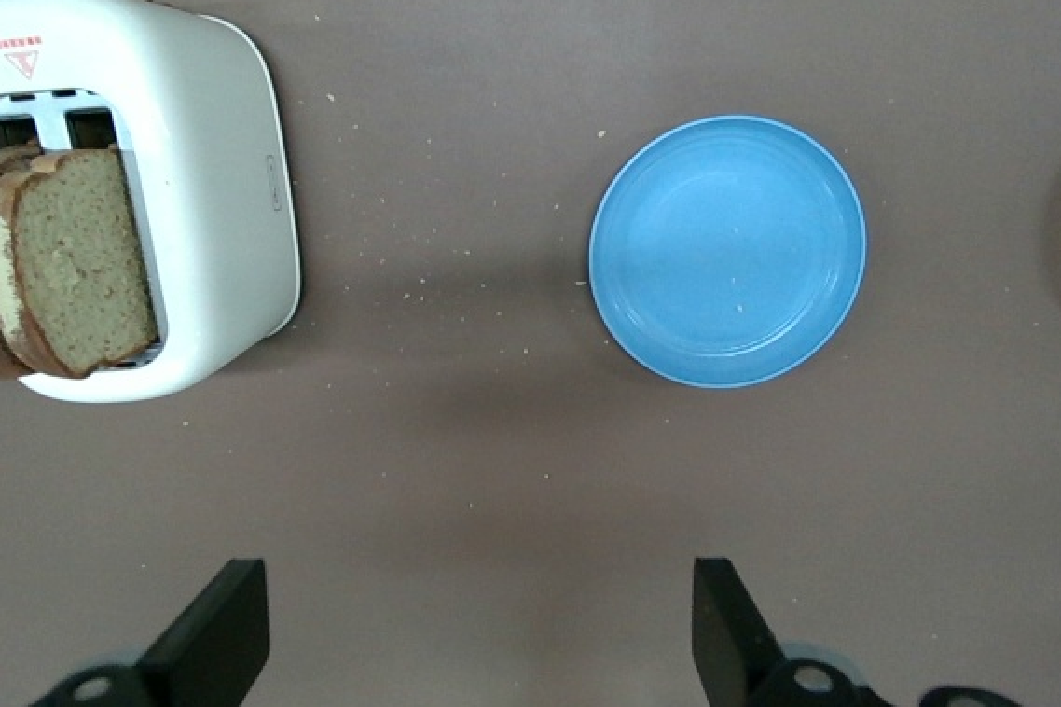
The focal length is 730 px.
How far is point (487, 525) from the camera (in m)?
0.603
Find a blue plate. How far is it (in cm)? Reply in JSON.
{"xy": [728, 247], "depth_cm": 53.5}
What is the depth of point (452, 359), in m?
0.567
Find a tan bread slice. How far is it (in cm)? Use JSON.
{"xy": [60, 247], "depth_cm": 34.0}
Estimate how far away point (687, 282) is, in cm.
54.2
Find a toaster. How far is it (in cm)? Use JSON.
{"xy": [64, 68], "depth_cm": 36.2}
